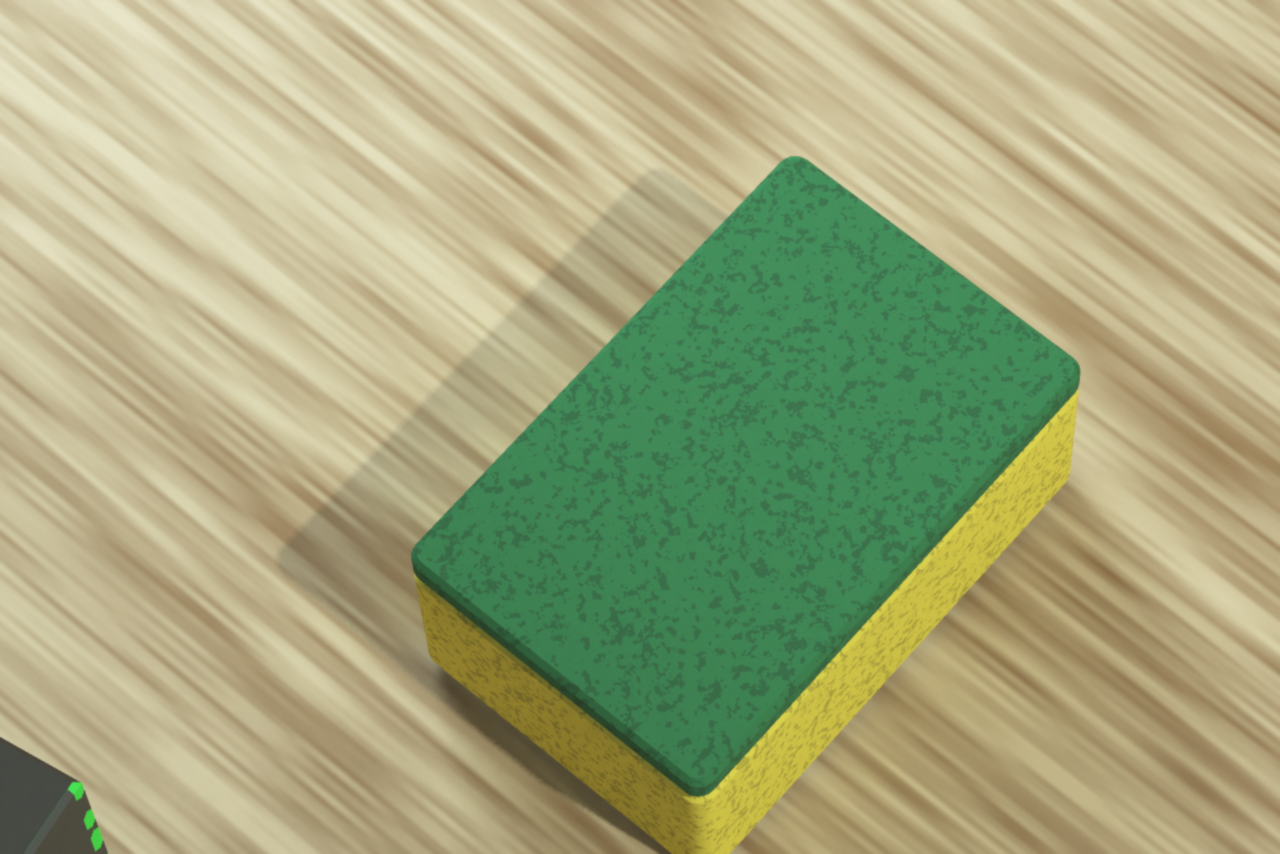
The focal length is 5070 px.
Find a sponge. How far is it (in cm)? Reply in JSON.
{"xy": [747, 510], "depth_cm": 77.9}
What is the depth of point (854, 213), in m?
0.800
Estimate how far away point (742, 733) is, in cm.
76.3
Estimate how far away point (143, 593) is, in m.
0.820
